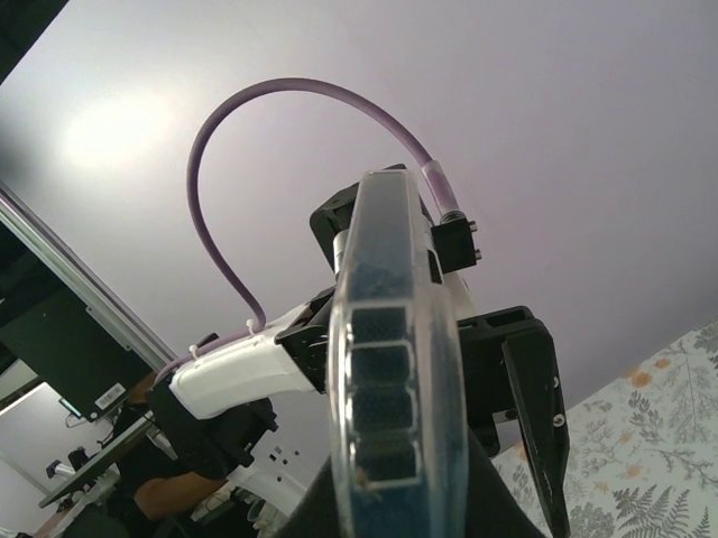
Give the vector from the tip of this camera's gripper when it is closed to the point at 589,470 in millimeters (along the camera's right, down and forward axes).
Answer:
(298, 235, 519)

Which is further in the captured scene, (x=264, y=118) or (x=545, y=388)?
(x=264, y=118)

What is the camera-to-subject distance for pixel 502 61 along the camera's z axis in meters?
0.66

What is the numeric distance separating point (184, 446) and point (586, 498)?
48.5 cm

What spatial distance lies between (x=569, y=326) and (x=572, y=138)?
29.9 centimetres

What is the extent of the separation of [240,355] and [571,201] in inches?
21.27

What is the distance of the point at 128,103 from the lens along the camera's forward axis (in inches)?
29.46

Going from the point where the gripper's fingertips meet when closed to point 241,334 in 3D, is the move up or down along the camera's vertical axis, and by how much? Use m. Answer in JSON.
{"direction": "down", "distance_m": 0.025}

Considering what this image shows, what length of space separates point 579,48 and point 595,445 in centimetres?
55.5

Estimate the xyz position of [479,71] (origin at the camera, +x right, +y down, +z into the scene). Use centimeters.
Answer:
(17.1, -28.0, 66.9)

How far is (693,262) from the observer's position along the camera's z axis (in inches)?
27.73

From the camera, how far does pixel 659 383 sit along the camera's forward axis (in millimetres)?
643

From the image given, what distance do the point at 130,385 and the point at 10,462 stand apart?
362.5 centimetres

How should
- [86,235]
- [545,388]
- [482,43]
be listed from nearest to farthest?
[545,388], [482,43], [86,235]

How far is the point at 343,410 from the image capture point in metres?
0.05

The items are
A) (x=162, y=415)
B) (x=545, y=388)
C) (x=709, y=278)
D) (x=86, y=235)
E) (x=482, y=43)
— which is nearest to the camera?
(x=545, y=388)

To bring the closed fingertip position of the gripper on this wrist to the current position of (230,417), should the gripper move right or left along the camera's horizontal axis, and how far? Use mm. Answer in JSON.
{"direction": "left", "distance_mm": 143}

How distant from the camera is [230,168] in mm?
758

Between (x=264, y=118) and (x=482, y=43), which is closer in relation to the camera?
(x=482, y=43)

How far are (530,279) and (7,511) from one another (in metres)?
4.14

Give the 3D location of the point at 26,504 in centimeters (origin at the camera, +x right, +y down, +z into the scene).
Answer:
(-232.3, 165.8, 356.5)

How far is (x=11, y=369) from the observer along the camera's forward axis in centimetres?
419.5

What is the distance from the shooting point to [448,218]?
20.8 cm

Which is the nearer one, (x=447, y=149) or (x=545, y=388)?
(x=545, y=388)

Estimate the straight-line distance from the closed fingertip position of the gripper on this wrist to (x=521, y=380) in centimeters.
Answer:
11.7

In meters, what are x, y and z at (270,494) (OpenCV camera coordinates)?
(-0.092, 0.239, 0.516)

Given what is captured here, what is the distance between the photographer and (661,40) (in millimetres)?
627
